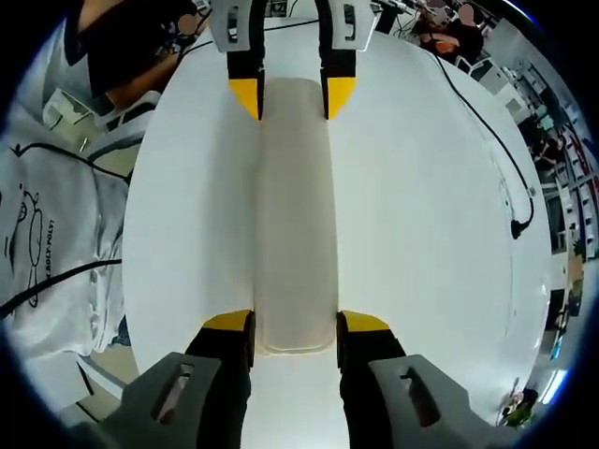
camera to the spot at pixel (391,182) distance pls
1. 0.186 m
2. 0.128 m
1
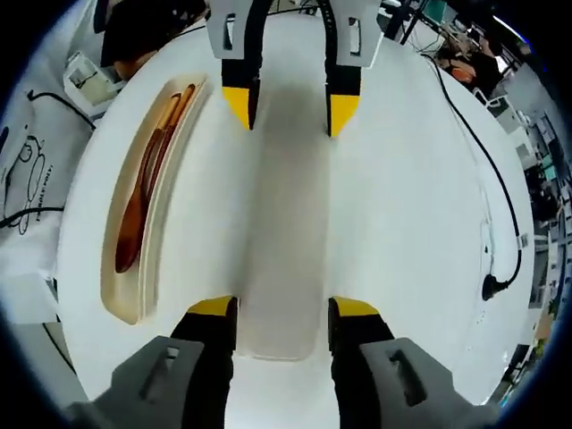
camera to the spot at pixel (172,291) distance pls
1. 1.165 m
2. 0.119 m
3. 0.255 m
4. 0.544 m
2
